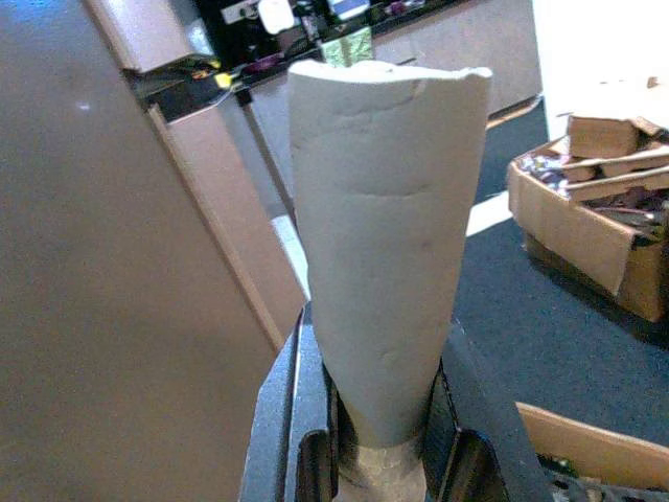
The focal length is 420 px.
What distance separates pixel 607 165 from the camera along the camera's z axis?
98.3 centimetres

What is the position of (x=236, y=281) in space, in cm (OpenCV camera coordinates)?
(-10.9, 3.9, 47.9)

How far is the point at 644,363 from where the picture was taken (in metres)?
0.97

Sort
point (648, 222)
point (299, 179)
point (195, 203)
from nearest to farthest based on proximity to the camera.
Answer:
point (299, 179) < point (195, 203) < point (648, 222)

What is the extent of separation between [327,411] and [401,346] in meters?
0.02

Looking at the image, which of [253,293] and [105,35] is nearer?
[105,35]

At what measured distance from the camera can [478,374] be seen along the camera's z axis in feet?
0.24

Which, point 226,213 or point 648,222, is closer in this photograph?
point 226,213

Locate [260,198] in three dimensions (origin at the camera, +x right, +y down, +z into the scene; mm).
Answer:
(-78, -52, 453)

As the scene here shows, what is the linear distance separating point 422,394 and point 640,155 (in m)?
1.09

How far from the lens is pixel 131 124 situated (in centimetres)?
38.7

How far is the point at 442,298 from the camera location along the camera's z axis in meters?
0.06

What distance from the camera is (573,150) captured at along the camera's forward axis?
3.534 feet

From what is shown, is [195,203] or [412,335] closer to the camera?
[412,335]

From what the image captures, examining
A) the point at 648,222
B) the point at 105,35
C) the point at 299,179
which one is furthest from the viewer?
the point at 648,222

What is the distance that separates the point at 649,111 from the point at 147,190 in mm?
1080

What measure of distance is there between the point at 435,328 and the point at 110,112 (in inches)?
15.83

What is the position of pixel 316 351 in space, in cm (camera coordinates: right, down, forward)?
(-0.3, 1.9, 7.9)

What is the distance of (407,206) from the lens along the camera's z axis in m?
0.06

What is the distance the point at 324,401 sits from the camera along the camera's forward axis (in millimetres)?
69

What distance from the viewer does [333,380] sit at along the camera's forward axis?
0.240 ft

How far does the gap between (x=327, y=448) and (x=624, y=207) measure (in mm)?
1171
